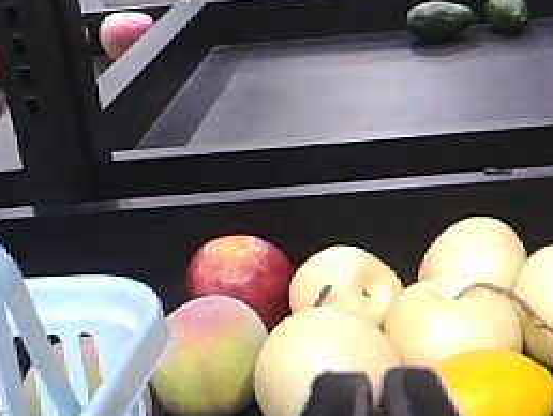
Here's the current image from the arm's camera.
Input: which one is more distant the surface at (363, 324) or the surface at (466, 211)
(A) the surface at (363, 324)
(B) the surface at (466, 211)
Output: (B) the surface at (466, 211)
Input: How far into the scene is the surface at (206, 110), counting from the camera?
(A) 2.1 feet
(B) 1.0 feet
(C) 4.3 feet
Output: (C) 4.3 feet
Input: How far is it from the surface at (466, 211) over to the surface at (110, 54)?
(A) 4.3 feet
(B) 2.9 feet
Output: (B) 2.9 feet
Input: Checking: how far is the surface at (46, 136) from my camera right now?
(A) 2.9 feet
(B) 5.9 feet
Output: (A) 2.9 feet
